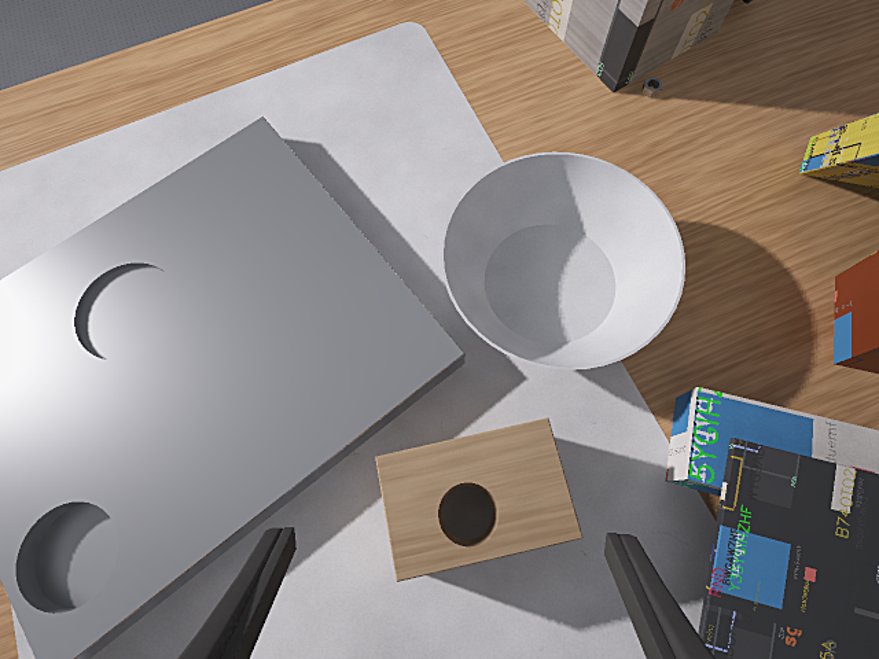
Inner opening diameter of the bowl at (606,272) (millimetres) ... 103 mm
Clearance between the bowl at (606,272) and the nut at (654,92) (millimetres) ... 90 mm
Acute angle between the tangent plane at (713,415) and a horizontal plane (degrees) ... 0 degrees
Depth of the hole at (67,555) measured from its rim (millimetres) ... 10 mm
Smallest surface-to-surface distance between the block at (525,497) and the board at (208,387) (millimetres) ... 15 mm
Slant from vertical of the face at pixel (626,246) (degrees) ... 37 degrees
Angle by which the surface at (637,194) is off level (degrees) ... 68 degrees
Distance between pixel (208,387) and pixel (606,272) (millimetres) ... 197 mm
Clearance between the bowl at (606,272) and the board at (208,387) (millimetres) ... 14 mm
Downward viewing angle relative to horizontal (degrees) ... 71 degrees
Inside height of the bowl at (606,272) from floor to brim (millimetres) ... 31 mm
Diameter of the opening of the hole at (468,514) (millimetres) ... 22 mm
